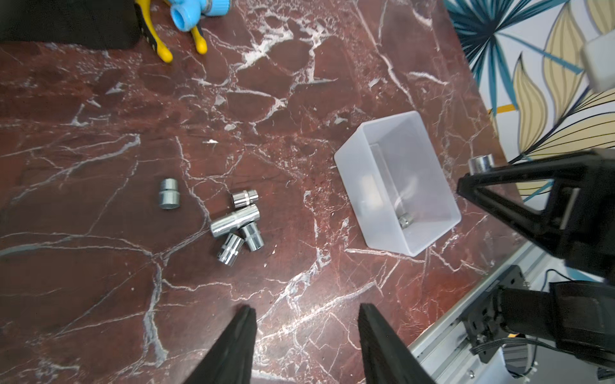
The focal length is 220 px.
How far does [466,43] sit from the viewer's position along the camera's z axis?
59.0 centimetres

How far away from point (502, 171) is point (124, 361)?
33.5cm

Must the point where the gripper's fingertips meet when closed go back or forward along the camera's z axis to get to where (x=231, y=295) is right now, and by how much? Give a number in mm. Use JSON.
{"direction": "forward", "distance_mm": 115}

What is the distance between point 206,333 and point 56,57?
0.269m

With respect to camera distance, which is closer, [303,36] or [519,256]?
[303,36]

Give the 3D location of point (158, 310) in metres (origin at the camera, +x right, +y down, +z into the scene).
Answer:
(-0.127, 0.096, 0.184)

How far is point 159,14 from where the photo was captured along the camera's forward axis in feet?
0.782

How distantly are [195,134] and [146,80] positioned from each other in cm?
6.8

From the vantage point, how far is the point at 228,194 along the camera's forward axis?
23.0 centimetres

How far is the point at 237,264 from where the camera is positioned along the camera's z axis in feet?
0.718

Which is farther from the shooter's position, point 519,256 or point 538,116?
point 538,116

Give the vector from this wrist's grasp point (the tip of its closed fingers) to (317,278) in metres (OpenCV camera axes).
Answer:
(0.014, 0.045, 0.156)

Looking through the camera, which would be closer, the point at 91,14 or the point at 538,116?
the point at 91,14

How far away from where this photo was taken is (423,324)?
0.303 meters

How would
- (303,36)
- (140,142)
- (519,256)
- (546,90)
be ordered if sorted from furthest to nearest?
(546,90), (519,256), (303,36), (140,142)

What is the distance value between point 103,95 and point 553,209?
38.2 cm

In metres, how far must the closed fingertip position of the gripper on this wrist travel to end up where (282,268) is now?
0.147

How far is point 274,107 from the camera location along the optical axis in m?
0.276

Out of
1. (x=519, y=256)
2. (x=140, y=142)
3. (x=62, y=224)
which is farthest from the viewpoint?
(x=519, y=256)

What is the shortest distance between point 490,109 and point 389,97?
40.2cm

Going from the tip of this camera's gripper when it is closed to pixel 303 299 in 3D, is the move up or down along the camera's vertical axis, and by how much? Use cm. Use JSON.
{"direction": "down", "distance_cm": 6.2}

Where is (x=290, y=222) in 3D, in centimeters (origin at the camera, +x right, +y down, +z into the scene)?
(-1.8, 3.4, 25.3)

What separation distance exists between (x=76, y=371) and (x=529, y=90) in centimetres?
85.3

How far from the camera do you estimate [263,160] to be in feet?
0.836

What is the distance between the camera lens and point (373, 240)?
0.895ft

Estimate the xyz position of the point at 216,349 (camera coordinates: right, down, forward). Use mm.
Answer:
(-28, 47, 68)

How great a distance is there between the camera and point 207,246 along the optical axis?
211 millimetres
